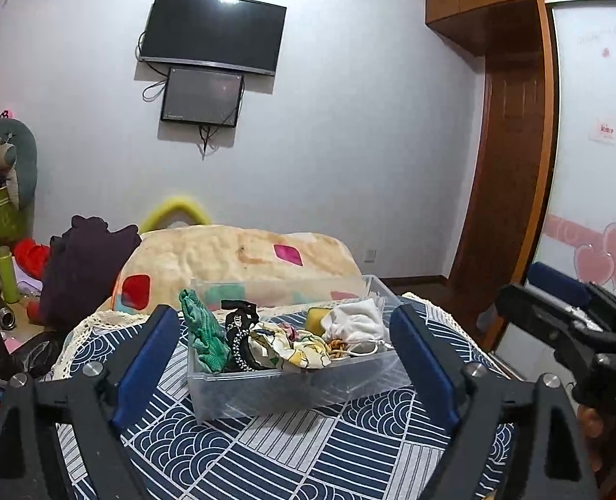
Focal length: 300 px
Operator: How far from the camera would you say the spot at (380, 4) is?
[A] 5.6 m
[B] 1.4 m
[C] 2.8 m
Robot: [B]
Operator: How far from the camera would you say the spot at (409, 139) is?
[A] 1.9 m
[B] 3.9 m
Robot: [A]
Operator: How far from the camera would you say the spot at (489, 18) is?
[A] 5.2 m
[B] 2.5 m
[C] 0.6 m
[D] 1.2 m
Robot: [D]
Operator: How far from the camera would you say the spot at (270, 84) is?
[A] 2.7 m
[B] 5.1 m
[C] 1.4 m
Robot: [C]
Operator: How far from the camera would you say the spot at (306, 84) is?
[A] 2.9 m
[B] 1.5 m
[C] 0.4 m
[D] 0.8 m
Robot: [B]
Operator: How far from the camera would you say the spot at (136, 458) is?
[A] 0.2 m
[B] 1.7 m
[C] 0.8 m
[D] 0.4 m
Robot: [A]
